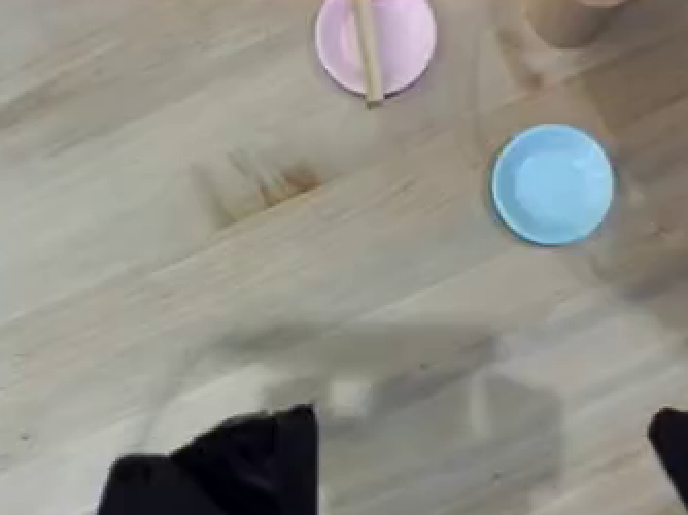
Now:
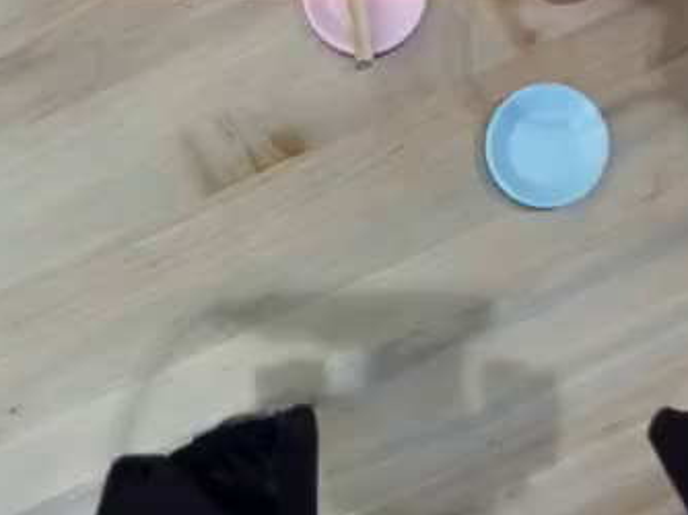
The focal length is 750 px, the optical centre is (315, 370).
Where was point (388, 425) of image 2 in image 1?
[395, 456]
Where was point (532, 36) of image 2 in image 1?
[538, 79]
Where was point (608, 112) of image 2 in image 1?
[613, 153]
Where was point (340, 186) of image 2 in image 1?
[351, 221]
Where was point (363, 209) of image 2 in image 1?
[373, 243]
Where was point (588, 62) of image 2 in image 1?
[593, 104]
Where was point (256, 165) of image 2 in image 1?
[268, 200]
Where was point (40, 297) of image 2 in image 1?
[54, 326]
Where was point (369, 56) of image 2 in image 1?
[380, 96]
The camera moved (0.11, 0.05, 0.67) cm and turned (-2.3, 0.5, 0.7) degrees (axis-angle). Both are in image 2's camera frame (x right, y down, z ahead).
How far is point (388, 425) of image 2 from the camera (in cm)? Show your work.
Same point in image 1: (395, 456)
Lens distortion: small
Without the rotation = (395, 456) rotated by (2.3, -0.5, -0.7) degrees = (389, 425)
Disparity in x = 389 - 388 = 1 px, too small to triangulate
Depth by eye ≈ 49.9 cm
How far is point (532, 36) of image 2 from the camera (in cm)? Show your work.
Same point in image 1: (538, 79)
Lens distortion: small
Without the rotation = (538, 79) rotated by (2.3, -0.5, -0.7) degrees = (531, 42)
Disparity in y = 42 - 36 = 6 px, too small to triangulate
Depth by eye ≈ 48.9 cm
